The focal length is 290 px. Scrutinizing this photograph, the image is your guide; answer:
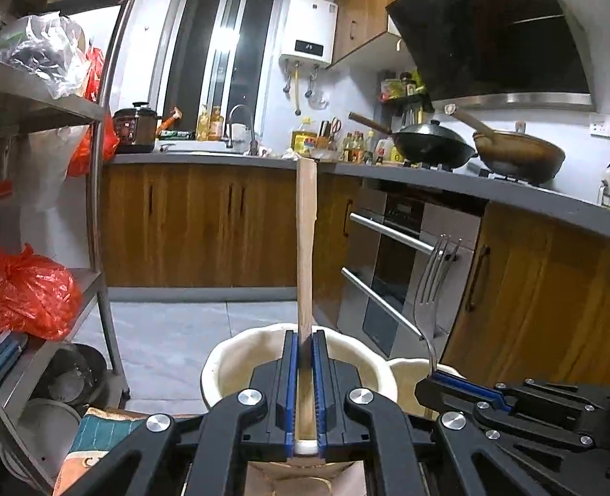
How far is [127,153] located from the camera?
4.116ft

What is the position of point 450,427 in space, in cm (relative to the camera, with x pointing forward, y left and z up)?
(5.8, -3.8, -4.5)

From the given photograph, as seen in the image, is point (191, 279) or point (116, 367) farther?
point (191, 279)

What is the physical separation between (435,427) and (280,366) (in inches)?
2.19

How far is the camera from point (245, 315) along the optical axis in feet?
4.819

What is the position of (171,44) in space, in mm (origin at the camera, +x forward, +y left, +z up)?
(1599, 960, 1513)

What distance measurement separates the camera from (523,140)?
1.964 feet

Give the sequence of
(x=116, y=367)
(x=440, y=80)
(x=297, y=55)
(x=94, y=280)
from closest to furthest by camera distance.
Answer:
(x=94, y=280), (x=116, y=367), (x=440, y=80), (x=297, y=55)

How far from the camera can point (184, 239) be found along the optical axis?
4.600 ft

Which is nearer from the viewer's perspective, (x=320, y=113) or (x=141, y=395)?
(x=141, y=395)

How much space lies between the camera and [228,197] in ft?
4.648

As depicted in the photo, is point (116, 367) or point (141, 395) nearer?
point (116, 367)

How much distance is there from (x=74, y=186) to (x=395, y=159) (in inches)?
66.48

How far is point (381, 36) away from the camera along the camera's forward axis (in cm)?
118.9

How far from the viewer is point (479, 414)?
0.350 ft

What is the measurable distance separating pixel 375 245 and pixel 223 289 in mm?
915

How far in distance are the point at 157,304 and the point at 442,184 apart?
1445mm

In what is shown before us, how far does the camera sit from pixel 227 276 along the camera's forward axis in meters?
1.528

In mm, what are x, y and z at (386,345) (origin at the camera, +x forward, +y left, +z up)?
(883, -264, -309)

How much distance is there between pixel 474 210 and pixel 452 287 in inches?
7.42

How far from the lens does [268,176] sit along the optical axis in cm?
145.2

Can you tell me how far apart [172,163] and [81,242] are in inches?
24.16

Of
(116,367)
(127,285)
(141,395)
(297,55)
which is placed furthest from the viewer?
(297,55)
